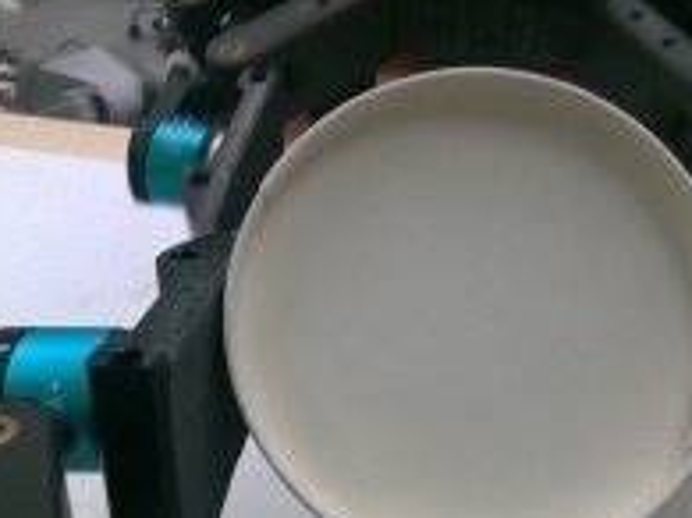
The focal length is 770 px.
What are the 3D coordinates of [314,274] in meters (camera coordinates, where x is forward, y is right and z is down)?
(0.082, -0.003, 0.002)

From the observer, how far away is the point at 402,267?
0.266 ft

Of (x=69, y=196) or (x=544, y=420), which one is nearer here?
(x=544, y=420)

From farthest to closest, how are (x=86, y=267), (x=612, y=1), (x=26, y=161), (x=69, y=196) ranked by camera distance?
(x=26, y=161)
(x=69, y=196)
(x=86, y=267)
(x=612, y=1)

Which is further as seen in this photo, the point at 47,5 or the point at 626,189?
the point at 47,5

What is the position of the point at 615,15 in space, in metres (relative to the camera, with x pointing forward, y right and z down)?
(0.154, 0.055, -0.049)

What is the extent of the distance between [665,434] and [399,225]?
0.035m

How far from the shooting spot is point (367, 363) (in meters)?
0.081

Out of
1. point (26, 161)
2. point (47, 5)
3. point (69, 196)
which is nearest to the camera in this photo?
point (69, 196)

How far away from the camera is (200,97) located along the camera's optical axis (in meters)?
0.147

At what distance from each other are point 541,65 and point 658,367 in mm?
107

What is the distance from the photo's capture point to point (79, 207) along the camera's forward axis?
496mm

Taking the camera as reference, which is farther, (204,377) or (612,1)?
(612,1)

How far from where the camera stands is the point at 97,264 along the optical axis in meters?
0.436

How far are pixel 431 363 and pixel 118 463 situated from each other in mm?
32

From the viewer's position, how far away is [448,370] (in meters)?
0.080

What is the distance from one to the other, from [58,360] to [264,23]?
94 mm

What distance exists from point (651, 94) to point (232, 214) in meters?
0.084

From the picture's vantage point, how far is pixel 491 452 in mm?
79

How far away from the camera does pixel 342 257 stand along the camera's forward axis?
8.2 centimetres

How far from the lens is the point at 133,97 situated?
190.5 cm

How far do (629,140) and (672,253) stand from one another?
0.012 meters

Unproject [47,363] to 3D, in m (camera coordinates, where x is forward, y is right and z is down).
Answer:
(0.076, -0.029, 0.010)
